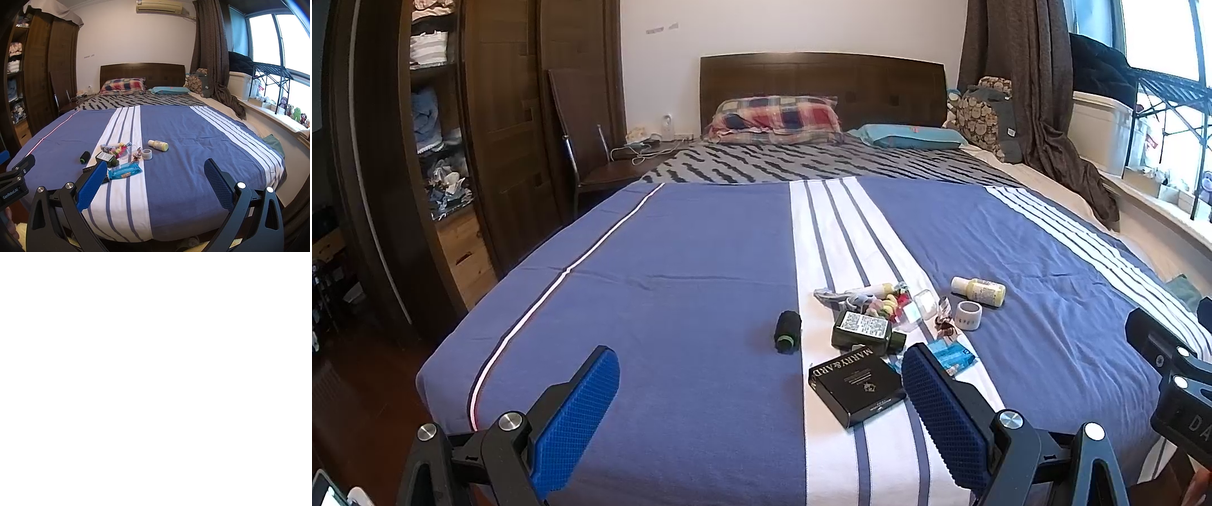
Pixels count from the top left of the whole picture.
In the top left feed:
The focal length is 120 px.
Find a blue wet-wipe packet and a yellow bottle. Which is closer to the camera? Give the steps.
Blue wet-wipe packet: at (124, 170), depth ≈ 31.7 cm
Yellow bottle: at (159, 145), depth ≈ 43.3 cm
Comparison: 31.7 < 43.3
Closer to the camera: blue wet-wipe packet
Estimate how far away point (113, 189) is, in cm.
27.4
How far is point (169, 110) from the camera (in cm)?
89.5
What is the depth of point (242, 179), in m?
0.286
